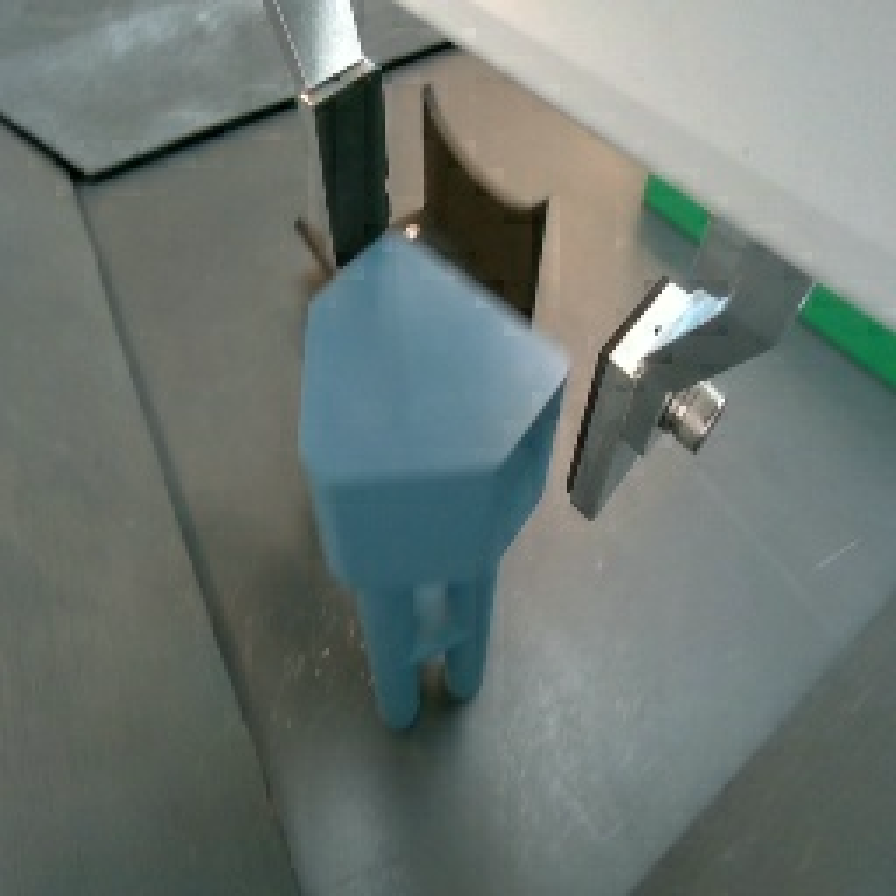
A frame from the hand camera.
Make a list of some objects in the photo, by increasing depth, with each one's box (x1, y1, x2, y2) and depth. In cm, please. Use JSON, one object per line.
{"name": "blue plastic block", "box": [301, 234, 567, 728], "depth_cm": 12.8}
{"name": "green strip", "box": [644, 175, 896, 388], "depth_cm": 33.7}
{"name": "brown curved part", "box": [420, 88, 550, 318], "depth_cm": 34.1}

